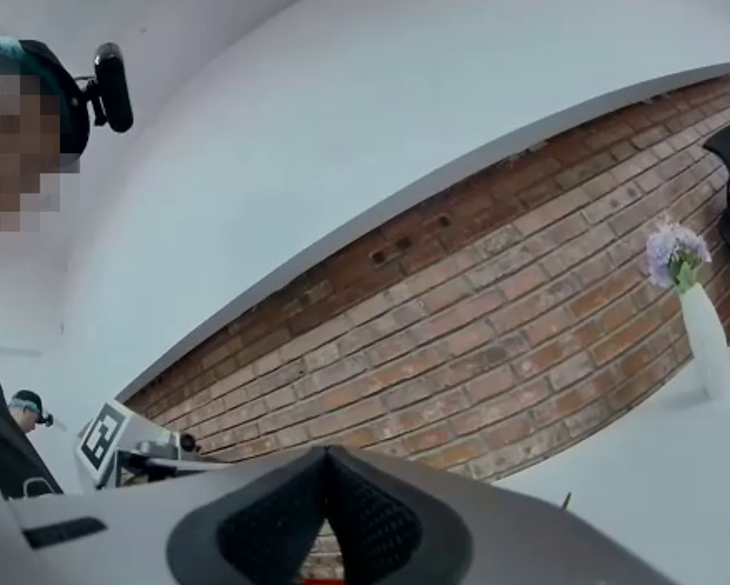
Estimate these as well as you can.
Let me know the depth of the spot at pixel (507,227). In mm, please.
Roughly 618 mm from the viewpoint.

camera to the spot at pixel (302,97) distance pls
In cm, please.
Its depth is about 75.1 cm.

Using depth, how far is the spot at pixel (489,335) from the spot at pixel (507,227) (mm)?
approx 280 mm

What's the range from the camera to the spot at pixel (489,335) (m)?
0.573 m.

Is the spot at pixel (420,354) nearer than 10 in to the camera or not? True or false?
False

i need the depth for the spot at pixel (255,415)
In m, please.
Roughly 0.701 m.

